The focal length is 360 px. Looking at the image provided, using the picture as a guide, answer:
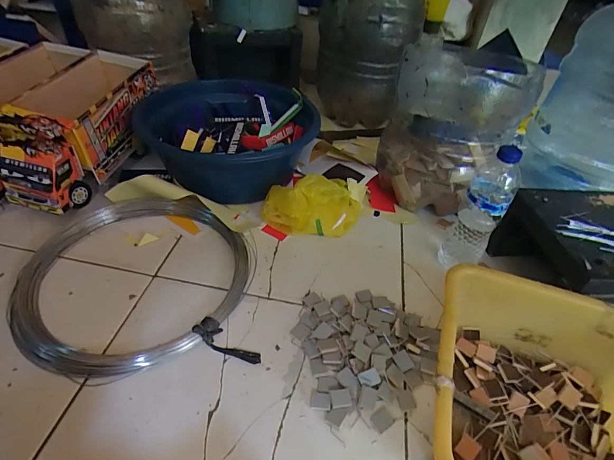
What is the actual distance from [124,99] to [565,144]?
0.94 metres

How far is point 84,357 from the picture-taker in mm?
457

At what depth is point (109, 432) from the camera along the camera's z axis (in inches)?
16.20

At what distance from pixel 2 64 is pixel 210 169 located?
53.8cm

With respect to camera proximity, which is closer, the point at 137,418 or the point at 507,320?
the point at 137,418

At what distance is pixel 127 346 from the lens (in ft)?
1.59

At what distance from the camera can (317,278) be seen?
0.59m

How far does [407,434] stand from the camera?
1.399 feet

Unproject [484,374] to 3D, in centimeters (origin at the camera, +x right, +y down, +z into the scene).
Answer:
(22.8, 18.6, 46.2)

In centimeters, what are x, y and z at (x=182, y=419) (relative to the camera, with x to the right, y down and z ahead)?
(-14.8, 22.5, 42.7)

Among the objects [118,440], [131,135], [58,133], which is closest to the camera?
[118,440]

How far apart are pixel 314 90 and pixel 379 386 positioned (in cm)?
85.4

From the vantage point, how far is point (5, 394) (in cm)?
43.2

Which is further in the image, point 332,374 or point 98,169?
point 98,169

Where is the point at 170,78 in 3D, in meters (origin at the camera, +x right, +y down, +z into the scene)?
(-0.374, -0.416, 0.986)

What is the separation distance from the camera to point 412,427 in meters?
0.43

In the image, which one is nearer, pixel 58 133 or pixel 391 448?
pixel 391 448

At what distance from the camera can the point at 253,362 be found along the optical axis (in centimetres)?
48.0

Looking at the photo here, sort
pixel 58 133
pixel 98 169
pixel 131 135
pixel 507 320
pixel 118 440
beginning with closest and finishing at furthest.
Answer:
pixel 118 440 < pixel 507 320 < pixel 58 133 < pixel 98 169 < pixel 131 135

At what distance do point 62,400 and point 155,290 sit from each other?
178 mm

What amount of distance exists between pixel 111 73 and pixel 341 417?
2.593 ft

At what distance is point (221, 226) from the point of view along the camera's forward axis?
26.06 inches

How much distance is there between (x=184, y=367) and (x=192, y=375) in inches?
0.62
